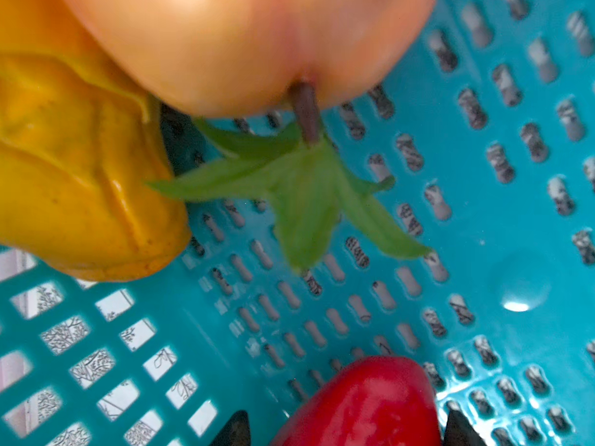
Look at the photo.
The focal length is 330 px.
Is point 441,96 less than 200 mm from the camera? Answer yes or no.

yes

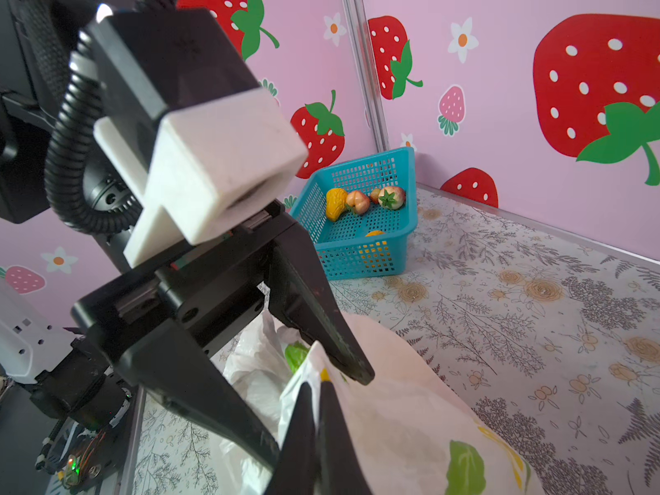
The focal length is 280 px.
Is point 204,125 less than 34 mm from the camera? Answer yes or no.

no

